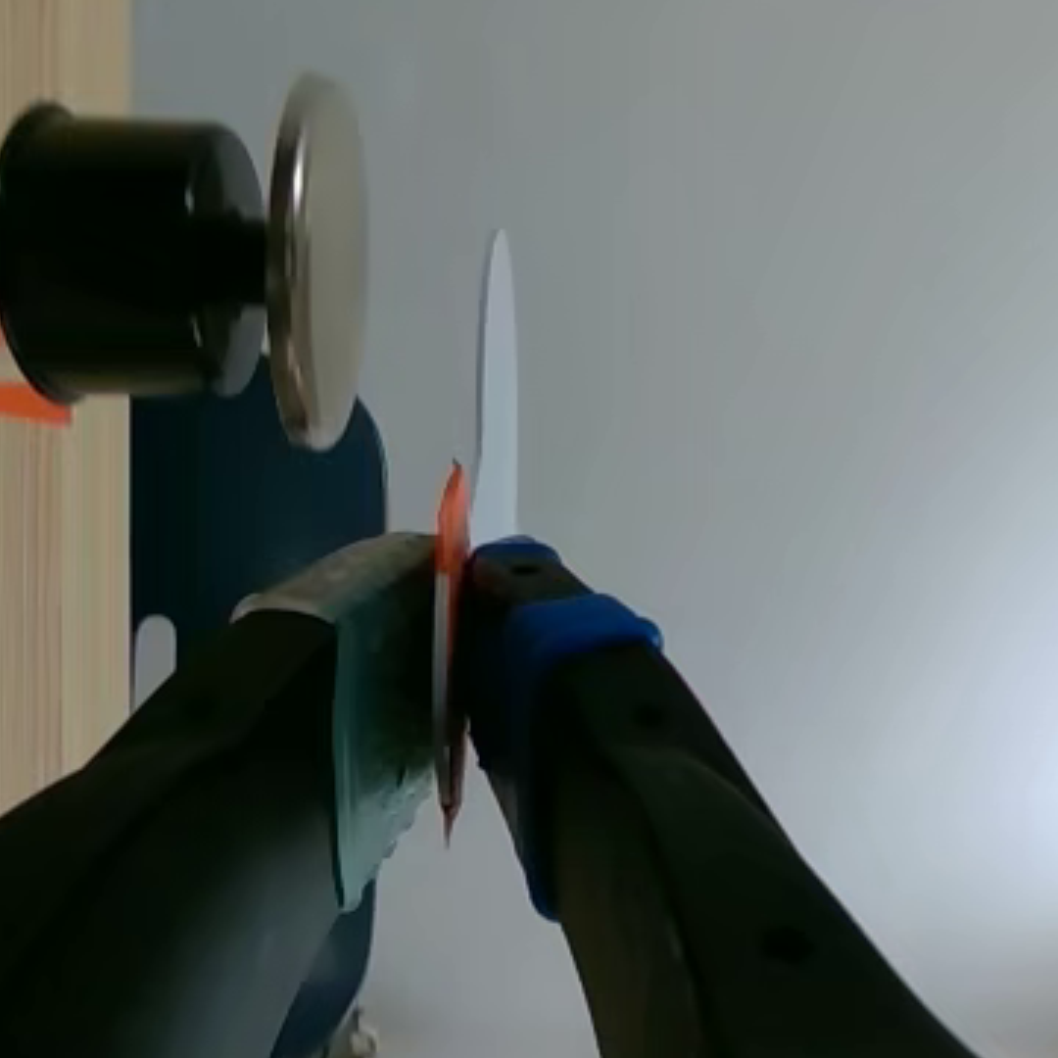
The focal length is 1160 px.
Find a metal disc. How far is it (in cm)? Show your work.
Location: (315, 213)
Opposite edges: (317, 77), (317, 448)
Apparent span = 448 - 77 = 371 px
Real span ≈ 4.5 cm
Depth = focal length × real span / apparent span = 1160 × 4.5 / 371 = 14.1 cm
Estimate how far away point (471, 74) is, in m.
1.02
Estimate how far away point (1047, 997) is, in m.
2.12
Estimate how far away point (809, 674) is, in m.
1.54
